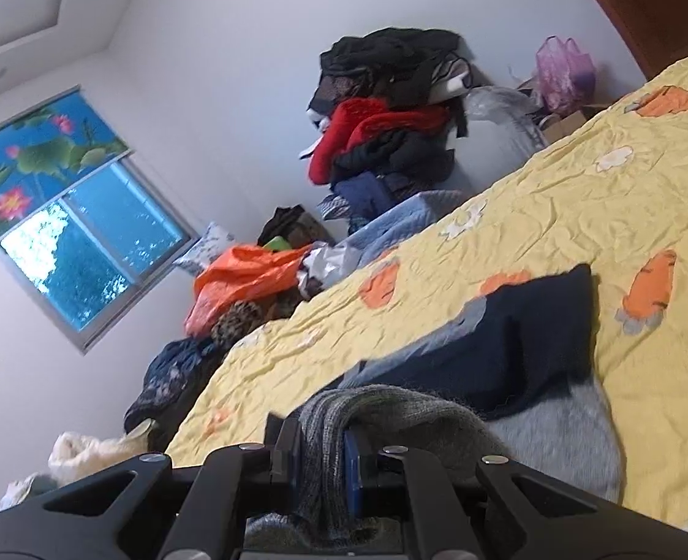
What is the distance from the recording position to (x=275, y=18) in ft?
7.93

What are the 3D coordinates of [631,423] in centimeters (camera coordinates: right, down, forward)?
(18.4, 8.6, 23.7)

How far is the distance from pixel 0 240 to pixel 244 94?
1.77 m

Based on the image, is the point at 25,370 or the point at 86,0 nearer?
the point at 25,370

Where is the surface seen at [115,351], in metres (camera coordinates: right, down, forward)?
(-1.267, 0.380, 2.287)

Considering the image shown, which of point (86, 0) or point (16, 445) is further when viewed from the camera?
point (86, 0)

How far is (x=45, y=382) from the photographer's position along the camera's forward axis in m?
1.96

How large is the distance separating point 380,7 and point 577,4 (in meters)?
1.04

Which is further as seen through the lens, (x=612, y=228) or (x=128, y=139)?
(x=128, y=139)

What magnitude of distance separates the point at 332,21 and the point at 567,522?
272.2 cm

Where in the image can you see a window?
[96, 254]

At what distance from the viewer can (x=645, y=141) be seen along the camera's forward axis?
49.6 centimetres

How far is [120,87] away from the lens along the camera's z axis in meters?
2.95

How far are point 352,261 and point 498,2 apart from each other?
1742mm

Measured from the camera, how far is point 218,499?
0.226 feet

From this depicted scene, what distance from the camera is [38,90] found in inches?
97.00

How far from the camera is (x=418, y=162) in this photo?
6.058ft

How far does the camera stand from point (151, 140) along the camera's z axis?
9.741 feet
